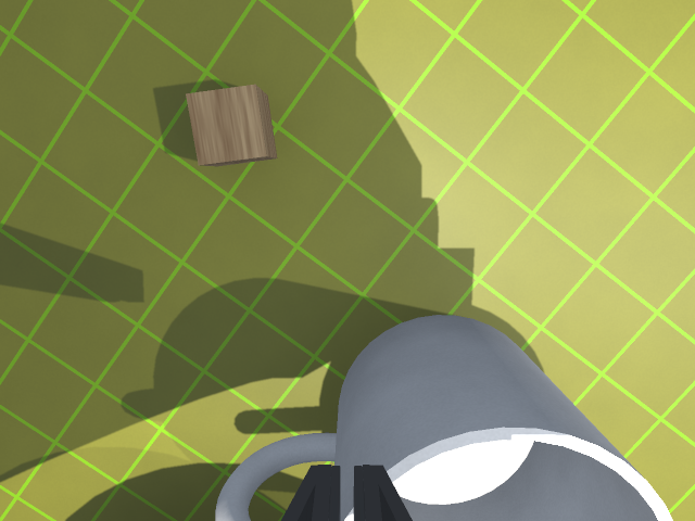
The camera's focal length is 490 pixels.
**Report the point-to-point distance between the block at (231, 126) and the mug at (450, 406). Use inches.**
4.3

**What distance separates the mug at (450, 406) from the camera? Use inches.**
4.8

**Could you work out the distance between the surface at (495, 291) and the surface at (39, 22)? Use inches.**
7.8

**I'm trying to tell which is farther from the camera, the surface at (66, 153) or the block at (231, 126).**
surface at (66, 153)

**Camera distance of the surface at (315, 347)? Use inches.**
7.8

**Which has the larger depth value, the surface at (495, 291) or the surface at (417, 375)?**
surface at (495, 291)

